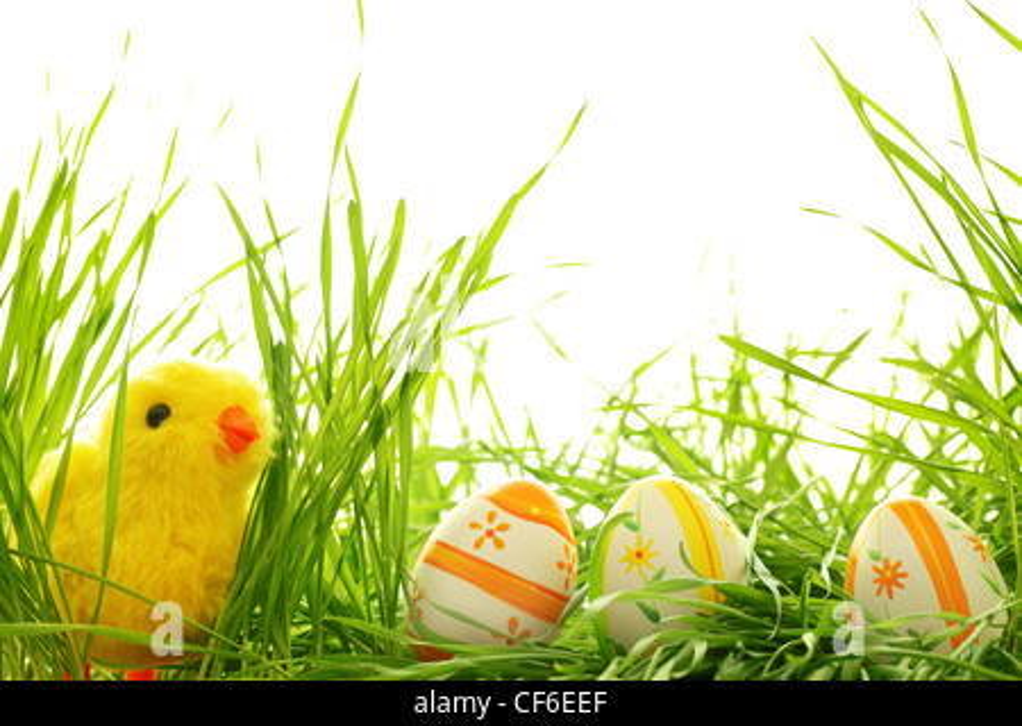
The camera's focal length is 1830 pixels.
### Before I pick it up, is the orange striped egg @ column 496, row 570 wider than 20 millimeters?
Yes

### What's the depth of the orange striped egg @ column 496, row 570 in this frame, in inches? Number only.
20.2

